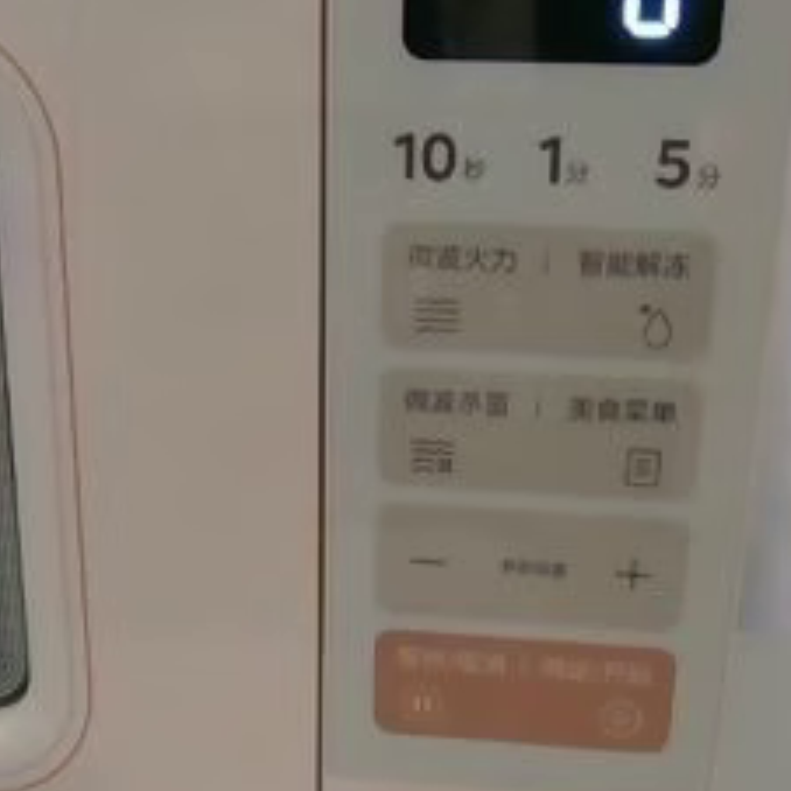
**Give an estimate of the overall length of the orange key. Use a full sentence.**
Taking its longest dimension, the orange key measures about 2.3 inches.

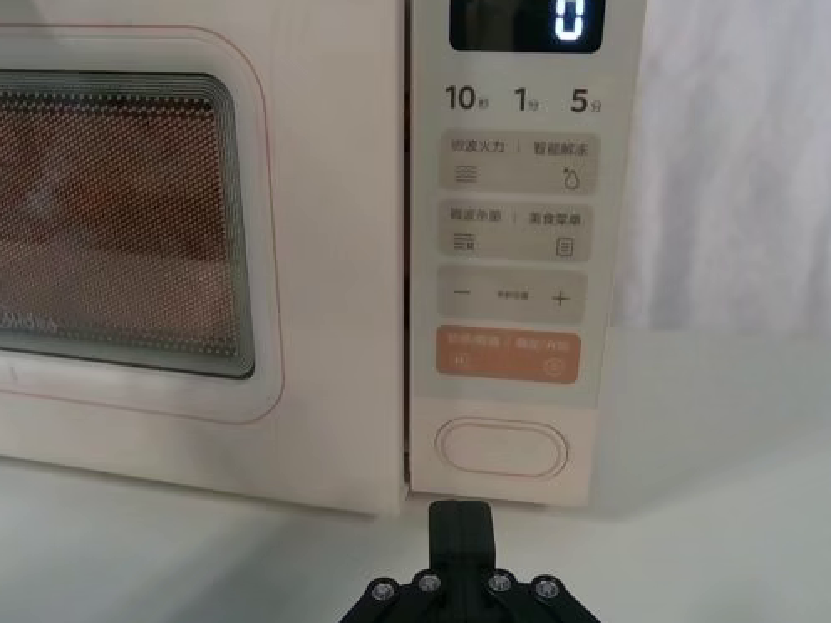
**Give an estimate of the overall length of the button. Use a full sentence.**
Taking its longest dimension, the button measures about 2.3 inches.

